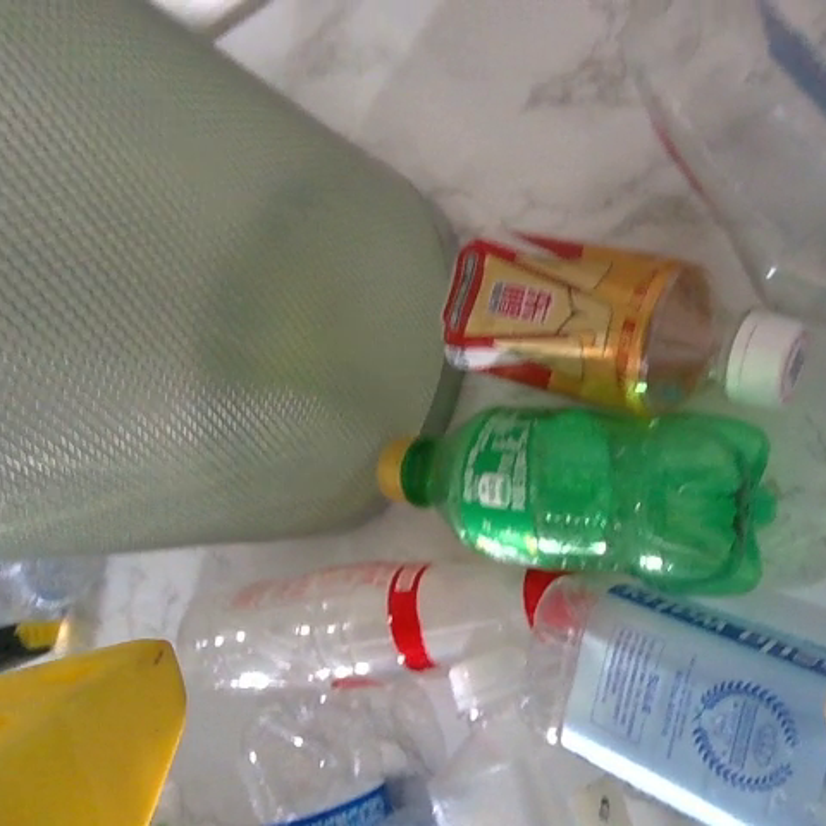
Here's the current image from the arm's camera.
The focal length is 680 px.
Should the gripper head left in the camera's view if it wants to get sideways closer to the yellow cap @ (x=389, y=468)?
yes
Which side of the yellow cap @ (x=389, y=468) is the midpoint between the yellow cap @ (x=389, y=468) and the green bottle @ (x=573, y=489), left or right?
right
